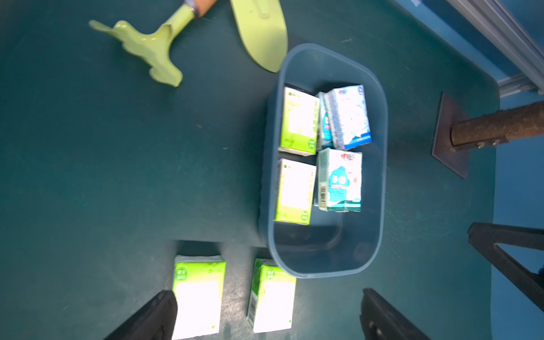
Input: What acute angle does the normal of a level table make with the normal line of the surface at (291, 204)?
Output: 3°.
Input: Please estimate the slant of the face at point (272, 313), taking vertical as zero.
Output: 88°.
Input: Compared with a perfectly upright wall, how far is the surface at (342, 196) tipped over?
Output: 84°.
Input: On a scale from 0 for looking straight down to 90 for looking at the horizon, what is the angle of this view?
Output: 24°.
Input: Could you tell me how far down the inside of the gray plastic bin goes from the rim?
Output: 5.9 cm.
